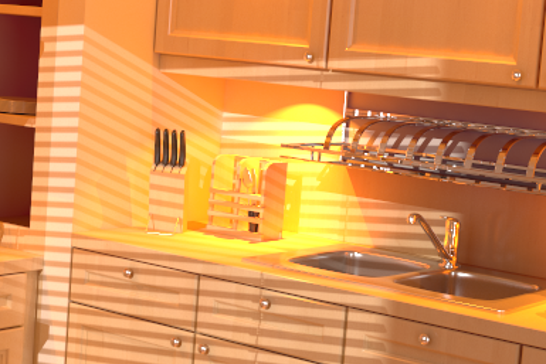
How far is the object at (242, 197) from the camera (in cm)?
359.6
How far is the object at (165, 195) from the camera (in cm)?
354.6
